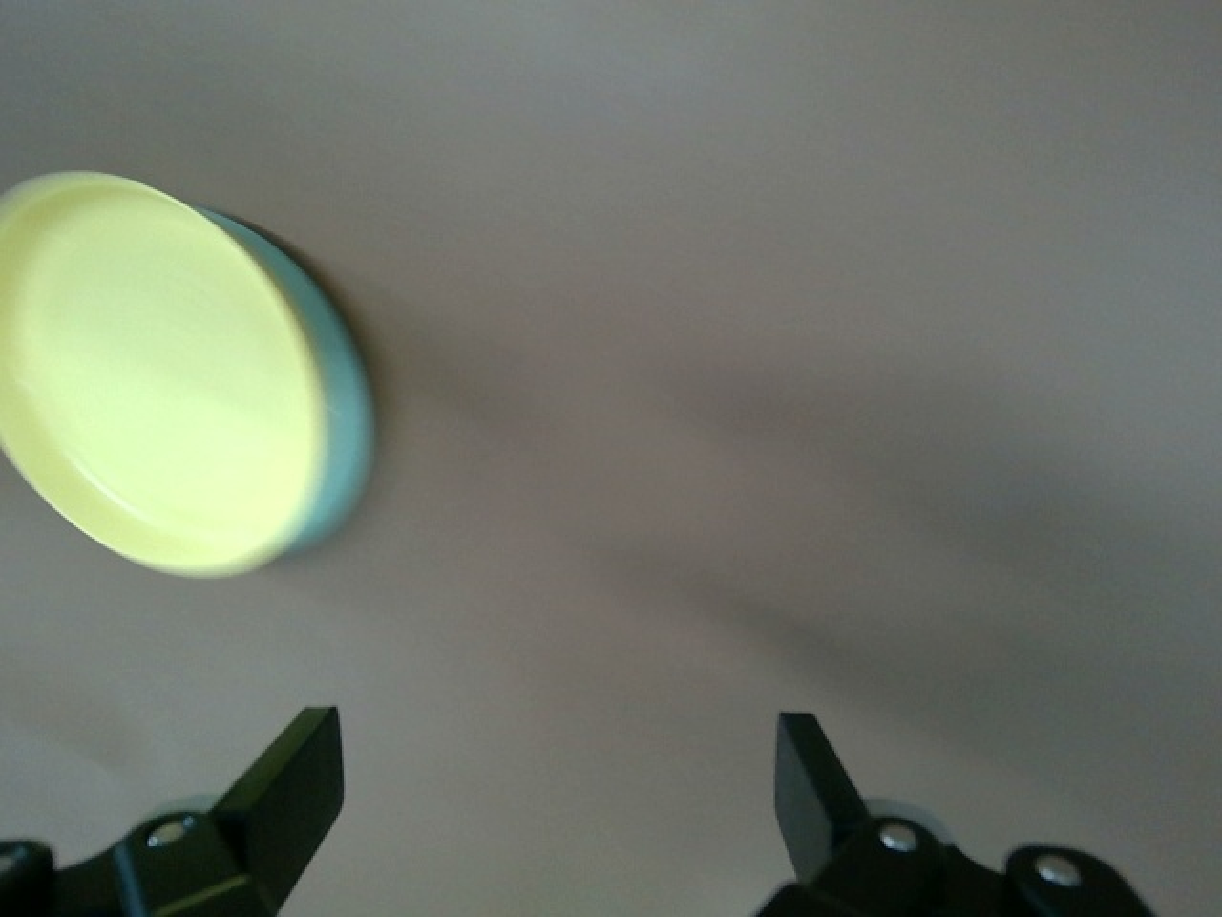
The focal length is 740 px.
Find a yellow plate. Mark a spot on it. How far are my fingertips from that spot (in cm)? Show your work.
Where the fingertips would meet: pixel (567, 730), depth ≈ 16.4 cm
Yellow plate: pixel (163, 405), depth ≈ 36.1 cm
Ahead = object depth − fingertip depth = 36.1 − 16.4 = 19.7 cm
Right of the fingertips ≈ -21.2 cm
Down from the fingertips ≈ -8.7 cm
Total distance = √(ahead² + right² + down²) = √(19.7² + (-21.2)² + (-8.7)²) = 30.2 cm
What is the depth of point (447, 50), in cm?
30.0
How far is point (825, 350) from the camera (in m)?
0.308
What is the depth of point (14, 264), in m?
0.337
